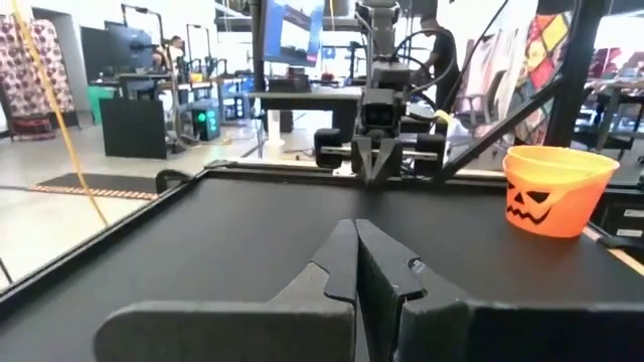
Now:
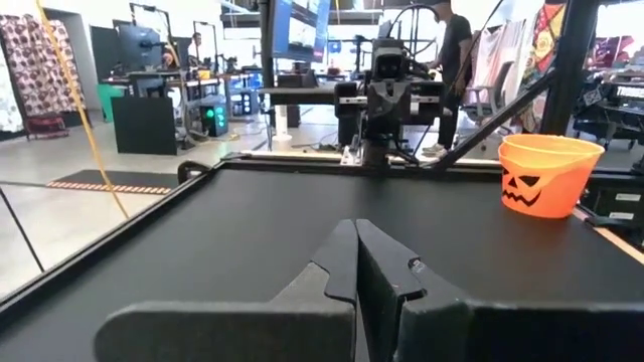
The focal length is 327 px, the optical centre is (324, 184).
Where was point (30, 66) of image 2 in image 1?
[17, 66]
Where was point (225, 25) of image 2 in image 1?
[219, 29]
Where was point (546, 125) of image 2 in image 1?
[551, 137]
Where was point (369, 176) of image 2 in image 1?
[363, 187]
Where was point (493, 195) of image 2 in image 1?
[496, 211]
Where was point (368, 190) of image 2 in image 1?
[363, 202]
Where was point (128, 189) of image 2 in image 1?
[114, 194]
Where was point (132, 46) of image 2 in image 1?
[122, 48]
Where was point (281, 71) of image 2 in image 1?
[275, 76]
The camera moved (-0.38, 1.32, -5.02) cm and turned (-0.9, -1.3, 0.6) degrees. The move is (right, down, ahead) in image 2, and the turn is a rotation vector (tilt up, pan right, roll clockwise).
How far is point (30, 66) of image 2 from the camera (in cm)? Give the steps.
Match in image 1: (17, 66)
Lens distortion: small
Corrected for the turn = (17, 66) rotated by (0.9, 1.3, -0.6) degrees = (28, 66)
Parallax in x = 28 - 30 = -2 px, too small to triangulate
Depth by eye ~ 518.7 cm
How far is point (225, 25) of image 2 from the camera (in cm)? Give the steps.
Match in image 1: (219, 29)
Lens distortion: small
Corrected for the turn = (219, 29) rotated by (0.9, 1.3, -0.6) degrees = (225, 25)
Parallax in x = 225 - 225 = 0 px, too small to triangulate
Depth by eye ~ 558.0 cm
